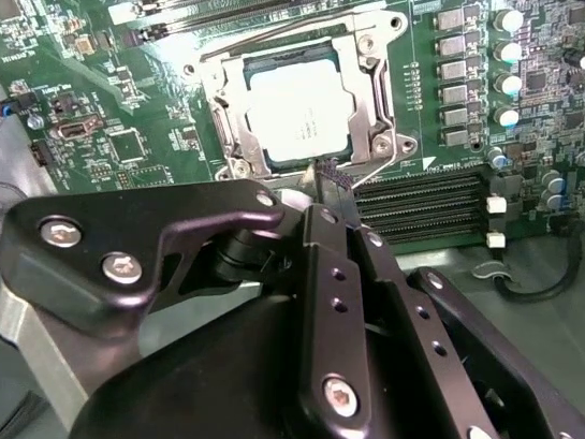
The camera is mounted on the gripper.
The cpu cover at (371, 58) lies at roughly 18.5 cm from the camera.
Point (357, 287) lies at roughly 9.6 cm from the camera.
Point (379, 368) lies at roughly 8.4 cm from the camera.
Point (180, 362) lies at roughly 6.8 cm from the camera.
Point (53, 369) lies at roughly 6.8 cm from the camera.
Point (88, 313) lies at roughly 6.9 cm from the camera.
